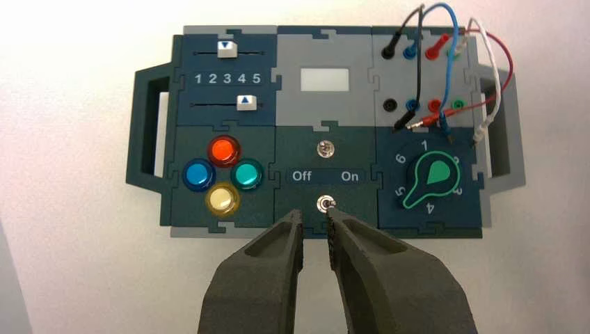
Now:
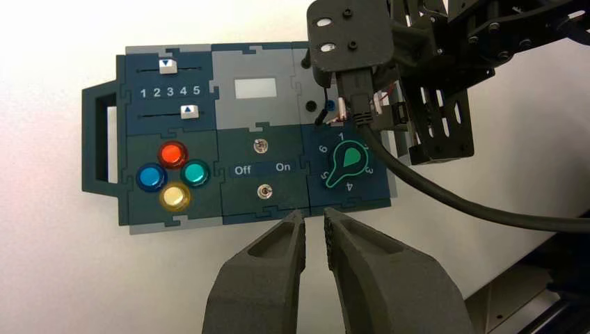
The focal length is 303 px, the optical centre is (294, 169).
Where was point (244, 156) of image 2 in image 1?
[305, 159]
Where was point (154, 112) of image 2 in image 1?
[208, 101]
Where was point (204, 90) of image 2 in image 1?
[265, 78]
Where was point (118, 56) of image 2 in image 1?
[175, 36]
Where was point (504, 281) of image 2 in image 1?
out of view
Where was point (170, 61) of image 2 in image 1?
[230, 44]
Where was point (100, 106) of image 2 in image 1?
[153, 91]
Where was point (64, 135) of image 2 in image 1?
[117, 119]
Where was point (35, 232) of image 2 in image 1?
[82, 218]
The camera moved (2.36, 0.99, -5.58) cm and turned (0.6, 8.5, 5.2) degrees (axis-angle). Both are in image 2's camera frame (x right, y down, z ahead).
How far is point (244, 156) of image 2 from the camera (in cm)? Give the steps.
In image 1: (305, 159)
Lens distortion: small
Without the rotation = (305, 159) rotated by (-0.6, -8.5, -5.2) degrees = (259, 163)
Disparity in x = 259 - 244 = 15 px
Pixels from centre = 259 - 294 = -35 px
Depth = (focal length * move right - pixels from centre * move ahead) / disparity = (303 * 2.36 - (-35) * (-5.58)) / 15 = (715.08 - 195.3) / 15 = 519.78 / 15 = 34.7 cm
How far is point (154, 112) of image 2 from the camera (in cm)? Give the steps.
In image 1: (208, 101)
Lens distortion: small
Without the rotation = (208, 101) rotated by (-0.6, -8.5, -5.2) degrees = (151, 111)
Disparity in x = 151 - 154 = -3 px, too small to triangulate
Estimated depth ~ 34.2 cm
